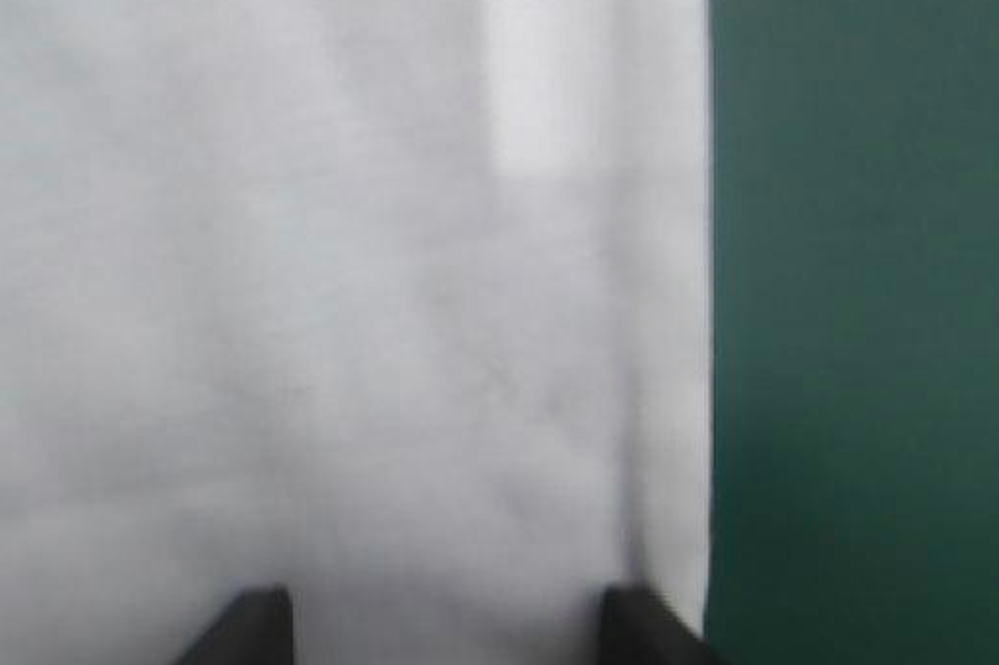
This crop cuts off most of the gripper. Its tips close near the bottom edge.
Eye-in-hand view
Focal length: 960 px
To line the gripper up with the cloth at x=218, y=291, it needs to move 2.6cm left.
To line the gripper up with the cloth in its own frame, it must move 4.6cm up.
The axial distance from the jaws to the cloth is 0.5cm.
